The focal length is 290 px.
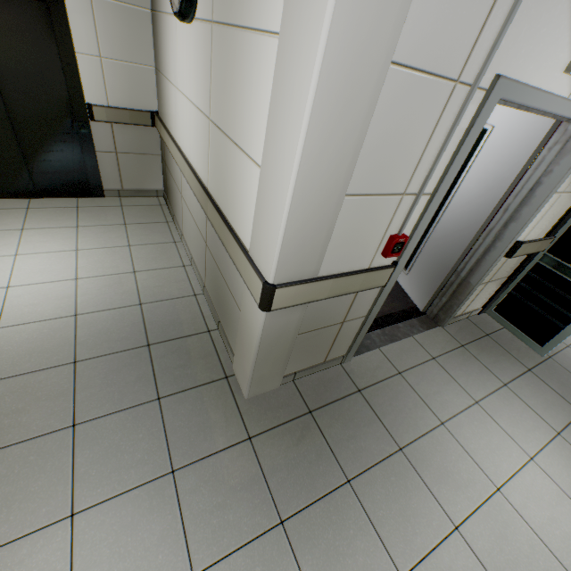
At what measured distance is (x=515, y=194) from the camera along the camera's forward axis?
2.49 metres

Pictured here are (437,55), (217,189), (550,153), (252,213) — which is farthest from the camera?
(550,153)

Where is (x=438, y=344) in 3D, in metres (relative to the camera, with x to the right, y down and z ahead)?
(1.64, 0.64, 3.06)

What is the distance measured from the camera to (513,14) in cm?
110

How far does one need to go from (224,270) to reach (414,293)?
2.47 m

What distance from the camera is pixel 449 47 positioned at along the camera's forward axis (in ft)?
3.58

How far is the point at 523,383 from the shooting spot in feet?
9.44

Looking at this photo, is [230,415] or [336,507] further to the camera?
[230,415]

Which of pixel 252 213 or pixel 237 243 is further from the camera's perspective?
pixel 237 243

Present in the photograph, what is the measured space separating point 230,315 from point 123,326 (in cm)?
98

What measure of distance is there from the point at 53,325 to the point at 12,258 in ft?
3.59

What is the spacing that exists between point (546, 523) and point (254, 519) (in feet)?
6.48

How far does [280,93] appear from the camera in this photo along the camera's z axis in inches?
43.2

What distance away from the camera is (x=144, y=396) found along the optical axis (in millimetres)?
2039

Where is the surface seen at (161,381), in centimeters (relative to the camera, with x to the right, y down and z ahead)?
(-94, 72, 215)

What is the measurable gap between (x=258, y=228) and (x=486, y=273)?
2512 mm

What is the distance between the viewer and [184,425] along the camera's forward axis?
6.39 feet

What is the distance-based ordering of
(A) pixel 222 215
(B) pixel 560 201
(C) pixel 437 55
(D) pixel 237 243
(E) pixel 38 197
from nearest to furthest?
1. (C) pixel 437 55
2. (D) pixel 237 243
3. (A) pixel 222 215
4. (B) pixel 560 201
5. (E) pixel 38 197

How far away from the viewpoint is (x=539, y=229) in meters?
2.77

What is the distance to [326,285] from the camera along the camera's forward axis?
1.64 metres

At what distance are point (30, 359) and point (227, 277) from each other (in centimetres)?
154

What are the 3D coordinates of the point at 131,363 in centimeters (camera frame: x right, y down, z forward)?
(-119, 60, 221)

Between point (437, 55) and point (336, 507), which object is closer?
point (437, 55)
